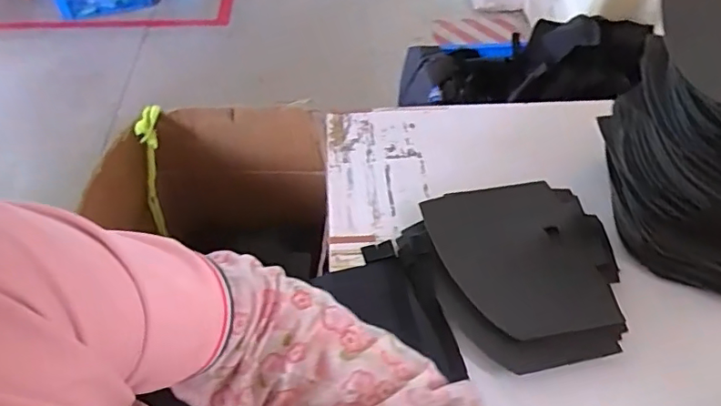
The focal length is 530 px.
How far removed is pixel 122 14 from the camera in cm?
223.1

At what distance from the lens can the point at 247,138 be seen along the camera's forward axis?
1156mm

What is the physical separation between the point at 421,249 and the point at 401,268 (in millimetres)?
37

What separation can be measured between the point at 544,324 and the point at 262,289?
0.354 m

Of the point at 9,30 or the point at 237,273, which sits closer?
the point at 237,273

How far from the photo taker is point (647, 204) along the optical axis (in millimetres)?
645

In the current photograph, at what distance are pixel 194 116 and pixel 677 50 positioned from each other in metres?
0.862

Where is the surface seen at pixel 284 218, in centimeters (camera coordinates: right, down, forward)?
(-18.5, 3.6, 129.7)

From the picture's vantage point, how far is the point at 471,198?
0.718 metres

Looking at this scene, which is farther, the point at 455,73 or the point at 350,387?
the point at 455,73

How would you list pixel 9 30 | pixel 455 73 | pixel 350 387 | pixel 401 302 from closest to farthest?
1. pixel 350 387
2. pixel 401 302
3. pixel 455 73
4. pixel 9 30

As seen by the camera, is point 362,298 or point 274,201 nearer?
point 362,298

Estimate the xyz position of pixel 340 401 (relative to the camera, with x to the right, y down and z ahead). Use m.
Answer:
(-0.015, 0.142, 0.382)

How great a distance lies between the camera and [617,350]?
59.4 cm

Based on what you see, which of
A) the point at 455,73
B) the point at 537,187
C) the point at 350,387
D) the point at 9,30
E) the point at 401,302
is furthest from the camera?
the point at 9,30

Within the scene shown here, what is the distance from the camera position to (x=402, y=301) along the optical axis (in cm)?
62.4

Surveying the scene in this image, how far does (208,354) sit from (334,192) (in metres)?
0.430

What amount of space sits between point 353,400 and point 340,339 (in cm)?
4.4

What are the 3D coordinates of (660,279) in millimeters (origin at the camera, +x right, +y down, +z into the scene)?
(376, 95, 669)

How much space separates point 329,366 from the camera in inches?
15.10

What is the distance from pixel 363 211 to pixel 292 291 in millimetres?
350

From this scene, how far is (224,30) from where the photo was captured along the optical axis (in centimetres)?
226.9

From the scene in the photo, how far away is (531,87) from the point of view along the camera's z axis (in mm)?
1163
